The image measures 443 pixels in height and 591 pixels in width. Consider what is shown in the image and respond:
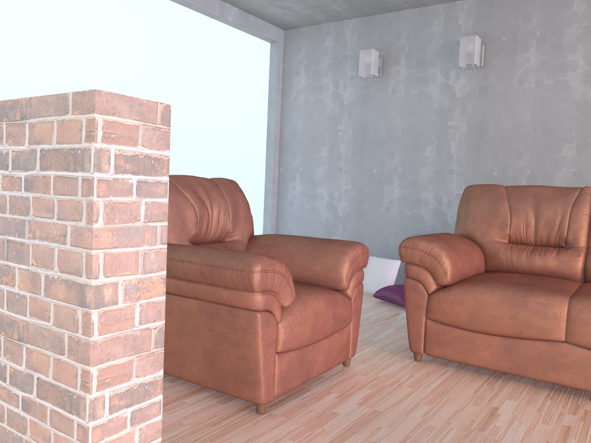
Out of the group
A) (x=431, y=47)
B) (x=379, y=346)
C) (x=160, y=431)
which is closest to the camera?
(x=160, y=431)

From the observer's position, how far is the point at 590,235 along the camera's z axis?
2.85m

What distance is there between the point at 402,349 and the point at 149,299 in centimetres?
202

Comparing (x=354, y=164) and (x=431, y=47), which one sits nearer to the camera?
(x=431, y=47)

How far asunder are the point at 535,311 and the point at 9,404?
209 cm

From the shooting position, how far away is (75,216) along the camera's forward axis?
110 cm

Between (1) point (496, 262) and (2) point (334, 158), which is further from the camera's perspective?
(2) point (334, 158)

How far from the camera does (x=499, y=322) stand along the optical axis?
2.43 m

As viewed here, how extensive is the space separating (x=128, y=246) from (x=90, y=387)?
0.30 metres

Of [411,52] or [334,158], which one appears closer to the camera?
[411,52]

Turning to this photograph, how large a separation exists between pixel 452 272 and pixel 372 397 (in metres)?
0.77

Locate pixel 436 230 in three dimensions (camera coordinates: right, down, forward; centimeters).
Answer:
(120, 7, 439)

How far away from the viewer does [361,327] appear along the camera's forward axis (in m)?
3.36

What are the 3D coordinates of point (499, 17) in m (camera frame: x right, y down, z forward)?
(1.60, -1.60, 4.06)

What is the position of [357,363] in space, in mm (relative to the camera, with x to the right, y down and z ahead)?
(314, 725, 2638)

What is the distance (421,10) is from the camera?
4.42 meters

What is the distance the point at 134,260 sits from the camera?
45.5 inches

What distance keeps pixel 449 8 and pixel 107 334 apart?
13.5 ft

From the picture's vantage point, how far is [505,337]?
96.4 inches

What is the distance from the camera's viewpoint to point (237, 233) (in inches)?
108

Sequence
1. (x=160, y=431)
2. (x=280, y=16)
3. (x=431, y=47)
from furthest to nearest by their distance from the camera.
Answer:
(x=280, y=16) > (x=431, y=47) > (x=160, y=431)

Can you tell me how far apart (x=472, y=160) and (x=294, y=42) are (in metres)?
2.16

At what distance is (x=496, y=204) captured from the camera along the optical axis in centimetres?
315
